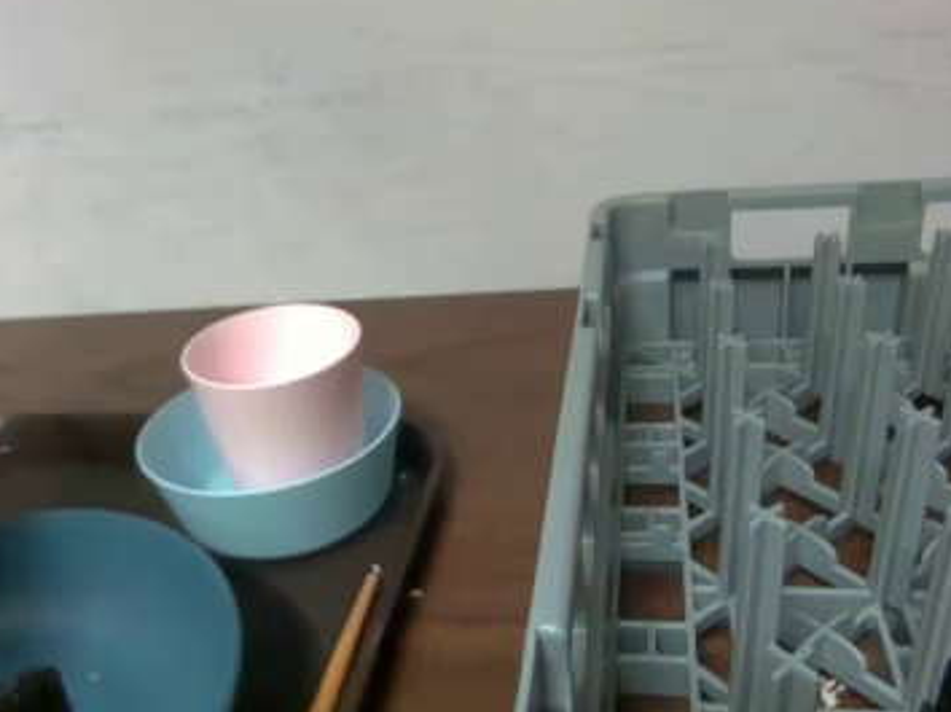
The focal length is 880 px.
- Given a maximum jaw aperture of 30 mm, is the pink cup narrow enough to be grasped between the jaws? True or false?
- false
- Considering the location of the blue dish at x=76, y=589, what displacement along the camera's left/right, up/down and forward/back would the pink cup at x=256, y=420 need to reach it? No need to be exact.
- 66 mm left / 65 mm down / 15 mm back
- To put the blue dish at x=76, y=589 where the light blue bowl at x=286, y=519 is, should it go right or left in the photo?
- right
